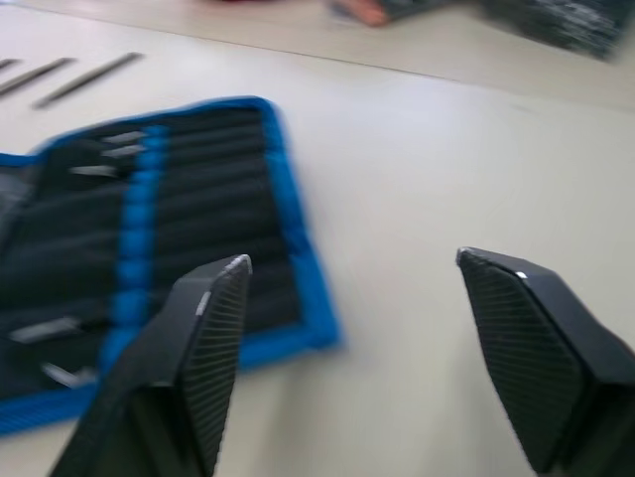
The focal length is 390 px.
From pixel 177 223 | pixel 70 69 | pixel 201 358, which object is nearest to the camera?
pixel 201 358

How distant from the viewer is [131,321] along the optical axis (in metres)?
0.144

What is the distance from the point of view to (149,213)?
182mm

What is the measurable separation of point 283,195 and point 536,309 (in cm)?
12.8

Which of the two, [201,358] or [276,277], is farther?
[276,277]

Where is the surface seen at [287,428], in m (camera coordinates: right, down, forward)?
(-0.009, 0.057, 0.114)

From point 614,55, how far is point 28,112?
425mm

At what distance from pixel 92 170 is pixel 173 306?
0.592ft

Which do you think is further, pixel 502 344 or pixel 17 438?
pixel 17 438

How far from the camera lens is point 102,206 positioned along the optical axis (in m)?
0.191

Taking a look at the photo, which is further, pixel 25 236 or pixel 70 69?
pixel 70 69

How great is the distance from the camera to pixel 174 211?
0.182 meters

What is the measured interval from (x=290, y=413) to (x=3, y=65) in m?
0.464

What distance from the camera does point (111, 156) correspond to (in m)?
0.219

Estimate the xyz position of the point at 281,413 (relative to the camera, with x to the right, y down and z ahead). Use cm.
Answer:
(-1.1, 5.4, 11.7)

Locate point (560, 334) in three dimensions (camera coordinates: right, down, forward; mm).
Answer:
(39, 16, 61)

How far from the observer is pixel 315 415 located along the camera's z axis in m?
0.116

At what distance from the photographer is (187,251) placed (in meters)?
0.165

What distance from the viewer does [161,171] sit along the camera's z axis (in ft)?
0.668

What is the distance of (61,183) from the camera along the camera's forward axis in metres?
0.210

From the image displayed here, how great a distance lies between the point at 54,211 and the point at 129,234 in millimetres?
55

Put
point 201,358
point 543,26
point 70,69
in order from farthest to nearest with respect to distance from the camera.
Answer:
point 70,69
point 543,26
point 201,358

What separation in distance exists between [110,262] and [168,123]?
10.4cm
